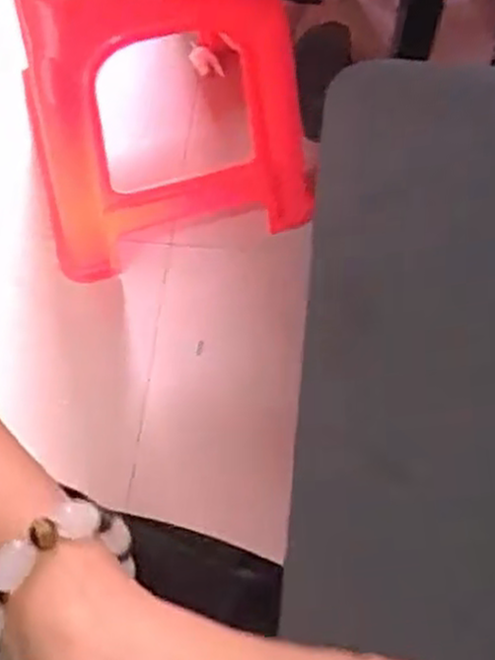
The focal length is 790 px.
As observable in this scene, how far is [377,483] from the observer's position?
0.391 metres

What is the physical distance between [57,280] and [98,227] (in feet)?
0.399

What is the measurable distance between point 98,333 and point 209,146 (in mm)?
421

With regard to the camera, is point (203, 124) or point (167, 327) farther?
point (203, 124)

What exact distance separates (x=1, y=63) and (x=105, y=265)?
0.793 meters

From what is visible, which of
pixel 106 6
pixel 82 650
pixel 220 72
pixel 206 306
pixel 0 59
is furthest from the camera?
pixel 0 59

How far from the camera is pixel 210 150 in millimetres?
1365

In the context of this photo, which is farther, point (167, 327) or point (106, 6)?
point (167, 327)

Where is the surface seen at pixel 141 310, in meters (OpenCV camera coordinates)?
(-0.149, -0.030, 1.111)

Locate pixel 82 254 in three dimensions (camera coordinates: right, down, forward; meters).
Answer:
(-0.229, -0.106, 1.086)

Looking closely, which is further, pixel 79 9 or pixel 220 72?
pixel 220 72

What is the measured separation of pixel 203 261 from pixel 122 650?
3.064ft

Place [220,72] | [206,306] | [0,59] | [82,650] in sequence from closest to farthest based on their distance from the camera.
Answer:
[82,650]
[206,306]
[220,72]
[0,59]

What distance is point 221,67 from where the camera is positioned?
1.252 metres

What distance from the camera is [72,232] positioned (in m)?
1.066

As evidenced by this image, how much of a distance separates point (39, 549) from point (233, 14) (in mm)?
701

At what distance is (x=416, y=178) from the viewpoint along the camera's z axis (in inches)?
13.45

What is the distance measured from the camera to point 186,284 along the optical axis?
111.1cm

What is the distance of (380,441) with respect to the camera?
38.8cm

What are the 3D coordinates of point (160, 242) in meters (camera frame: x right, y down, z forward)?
(-0.127, -0.128, 1.134)

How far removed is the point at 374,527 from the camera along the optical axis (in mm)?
396

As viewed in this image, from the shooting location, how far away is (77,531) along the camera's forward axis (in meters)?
0.238

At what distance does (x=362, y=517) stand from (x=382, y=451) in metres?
0.033
